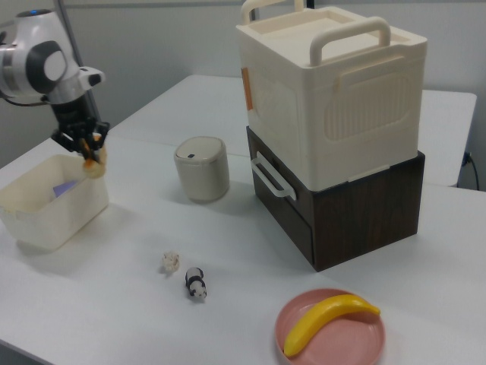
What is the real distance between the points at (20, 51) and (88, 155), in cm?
32.5
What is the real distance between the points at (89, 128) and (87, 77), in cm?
11.5
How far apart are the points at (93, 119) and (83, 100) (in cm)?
5.8
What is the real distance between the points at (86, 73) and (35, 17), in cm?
15.5
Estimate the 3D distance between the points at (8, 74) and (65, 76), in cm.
12.8
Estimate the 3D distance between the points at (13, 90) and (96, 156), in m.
0.280
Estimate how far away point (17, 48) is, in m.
0.824
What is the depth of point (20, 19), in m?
0.854
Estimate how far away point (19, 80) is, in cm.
82.2
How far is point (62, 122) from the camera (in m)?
0.995
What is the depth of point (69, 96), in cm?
95.3
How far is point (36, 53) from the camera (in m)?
0.823
